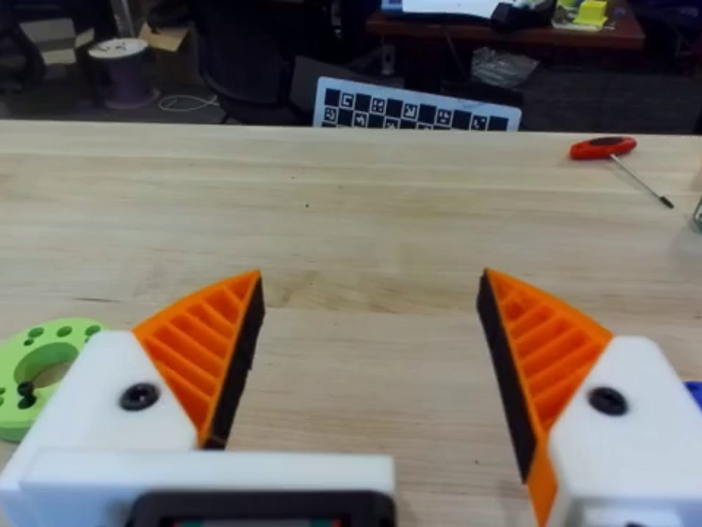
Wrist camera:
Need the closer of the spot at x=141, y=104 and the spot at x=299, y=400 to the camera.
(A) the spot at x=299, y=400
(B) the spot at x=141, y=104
(A) the spot at x=299, y=400
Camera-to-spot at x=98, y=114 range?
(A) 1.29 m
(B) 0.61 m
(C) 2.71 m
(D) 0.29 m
(C) 2.71 m
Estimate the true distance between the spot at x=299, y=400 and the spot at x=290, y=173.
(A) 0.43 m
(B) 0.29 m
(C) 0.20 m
(B) 0.29 m
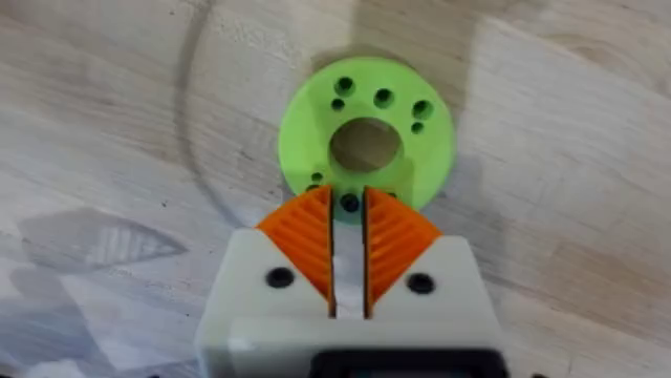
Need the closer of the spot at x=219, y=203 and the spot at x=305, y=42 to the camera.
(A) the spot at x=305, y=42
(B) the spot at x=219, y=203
(A) the spot at x=305, y=42
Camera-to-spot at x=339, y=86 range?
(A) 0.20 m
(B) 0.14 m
(A) 0.20 m
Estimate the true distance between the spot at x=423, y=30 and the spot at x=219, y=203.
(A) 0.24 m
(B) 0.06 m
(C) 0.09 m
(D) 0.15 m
(D) 0.15 m
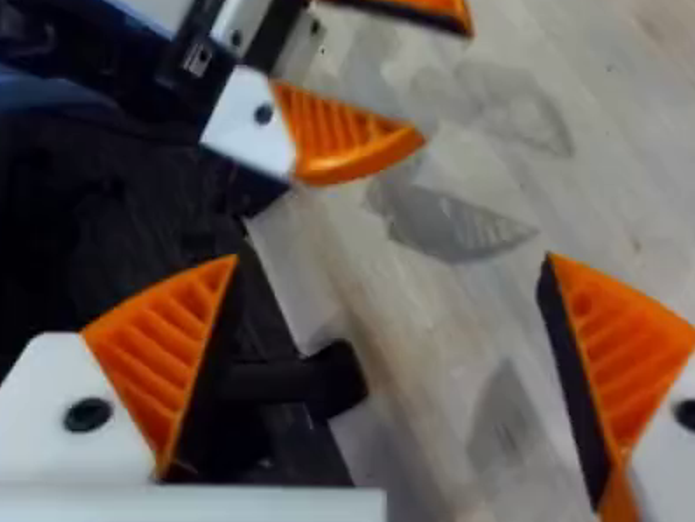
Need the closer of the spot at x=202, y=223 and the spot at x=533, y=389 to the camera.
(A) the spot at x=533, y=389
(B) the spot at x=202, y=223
(A) the spot at x=533, y=389
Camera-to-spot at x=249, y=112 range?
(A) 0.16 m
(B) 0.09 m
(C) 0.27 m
(C) 0.27 m
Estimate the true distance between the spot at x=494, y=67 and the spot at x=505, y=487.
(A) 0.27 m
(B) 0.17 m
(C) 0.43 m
(A) 0.27 m
